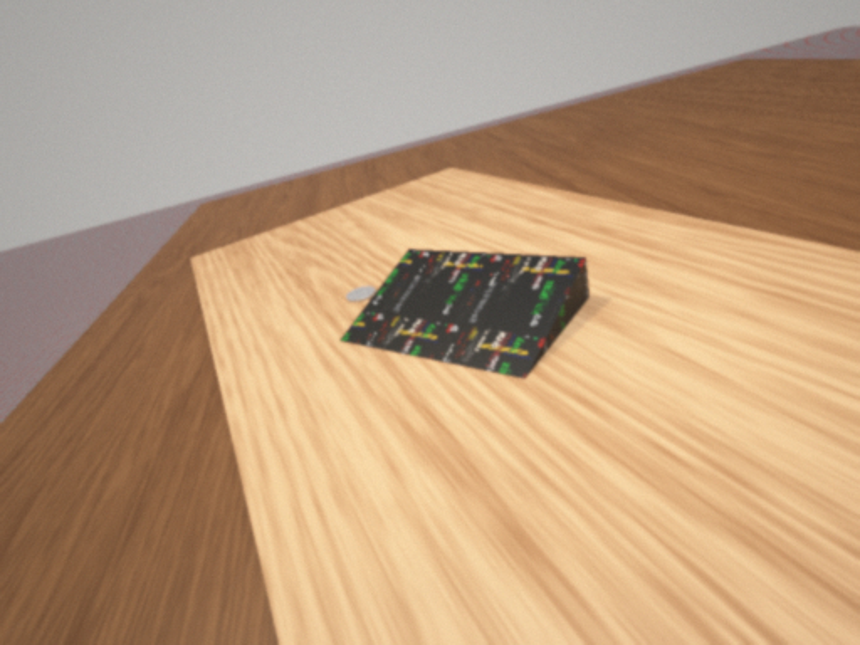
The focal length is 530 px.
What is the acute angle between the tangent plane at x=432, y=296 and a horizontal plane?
17°

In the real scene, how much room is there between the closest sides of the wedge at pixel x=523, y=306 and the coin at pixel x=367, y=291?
1.8 centimetres

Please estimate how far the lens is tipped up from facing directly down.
62°

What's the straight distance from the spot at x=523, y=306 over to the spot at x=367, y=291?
12.6 centimetres

